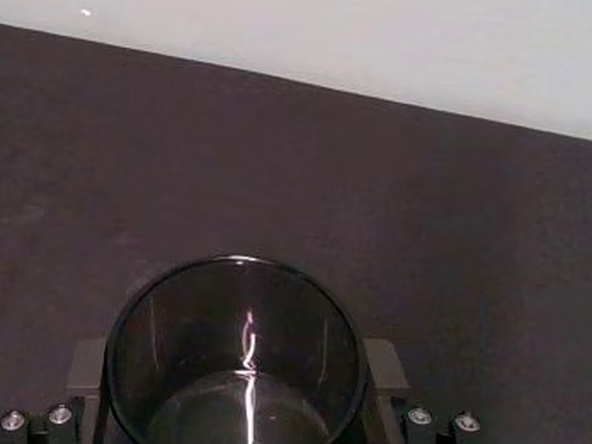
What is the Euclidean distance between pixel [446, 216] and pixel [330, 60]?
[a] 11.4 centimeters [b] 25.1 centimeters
a
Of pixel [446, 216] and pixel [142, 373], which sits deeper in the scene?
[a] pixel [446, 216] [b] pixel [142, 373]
a
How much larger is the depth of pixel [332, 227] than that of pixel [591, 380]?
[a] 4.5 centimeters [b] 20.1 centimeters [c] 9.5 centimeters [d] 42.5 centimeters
a
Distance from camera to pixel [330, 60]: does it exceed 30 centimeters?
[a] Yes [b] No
a
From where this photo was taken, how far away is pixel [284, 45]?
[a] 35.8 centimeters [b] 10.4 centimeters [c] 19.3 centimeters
a
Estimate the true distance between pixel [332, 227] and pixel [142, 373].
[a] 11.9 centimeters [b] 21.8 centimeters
a
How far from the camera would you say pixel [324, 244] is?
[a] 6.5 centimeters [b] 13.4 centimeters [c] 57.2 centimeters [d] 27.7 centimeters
d
